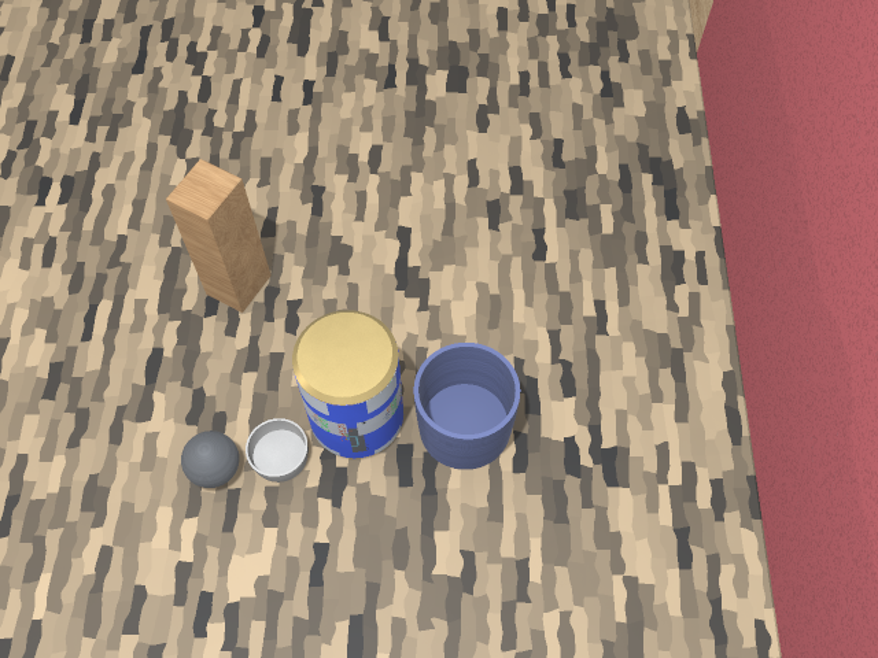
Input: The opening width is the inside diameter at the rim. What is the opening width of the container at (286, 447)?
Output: 1.7 inches
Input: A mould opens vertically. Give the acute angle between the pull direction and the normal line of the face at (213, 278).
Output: 90°
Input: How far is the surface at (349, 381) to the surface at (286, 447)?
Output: 4.8 inches
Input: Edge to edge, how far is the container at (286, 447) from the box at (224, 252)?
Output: 4.3 inches
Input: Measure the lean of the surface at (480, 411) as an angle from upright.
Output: 90°
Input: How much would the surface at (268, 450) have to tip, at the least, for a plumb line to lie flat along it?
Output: 90°
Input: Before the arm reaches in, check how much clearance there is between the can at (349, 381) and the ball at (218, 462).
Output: 2.3 inches
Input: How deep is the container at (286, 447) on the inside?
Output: 0.6 inches
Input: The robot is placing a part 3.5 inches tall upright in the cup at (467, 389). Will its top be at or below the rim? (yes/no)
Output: No
